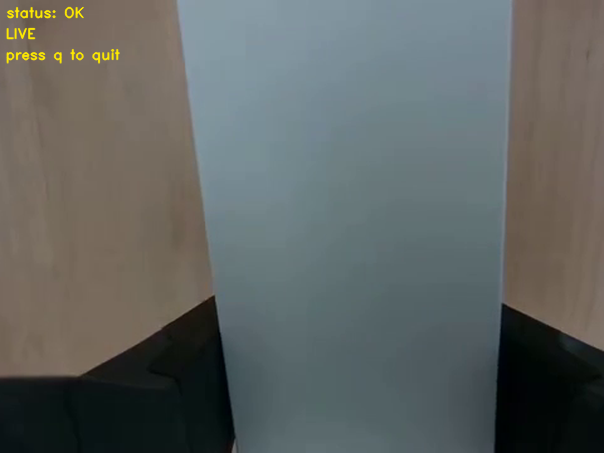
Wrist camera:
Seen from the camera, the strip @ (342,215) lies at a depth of 6.6 cm.
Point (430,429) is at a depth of 7.4 cm.
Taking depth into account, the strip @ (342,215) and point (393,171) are 1.1 cm apart.
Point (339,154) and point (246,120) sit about 1.6 cm from each other.
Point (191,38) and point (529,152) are 9.2 cm apart.
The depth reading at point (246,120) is 6.4 cm.
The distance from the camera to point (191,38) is 6.3 cm.
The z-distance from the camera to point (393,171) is 6.4 cm.
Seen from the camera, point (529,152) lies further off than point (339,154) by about 4.6 cm.
